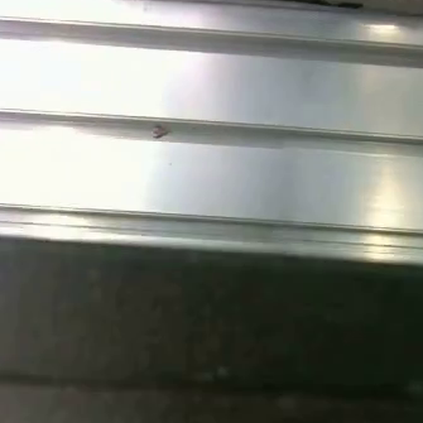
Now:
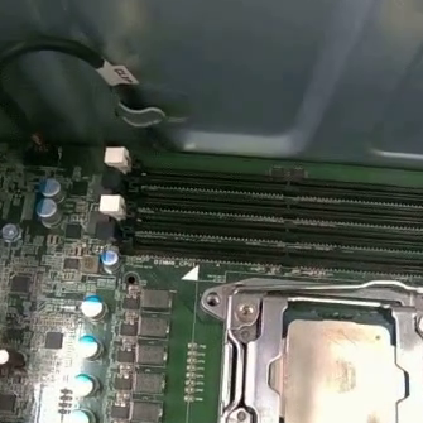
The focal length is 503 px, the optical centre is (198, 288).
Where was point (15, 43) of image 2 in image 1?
out of view
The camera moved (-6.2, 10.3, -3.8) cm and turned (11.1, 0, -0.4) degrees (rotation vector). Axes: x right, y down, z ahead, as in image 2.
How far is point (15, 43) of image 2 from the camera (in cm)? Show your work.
In image 1: out of view, so can't triangulate
Depth ≈ 15.6 cm
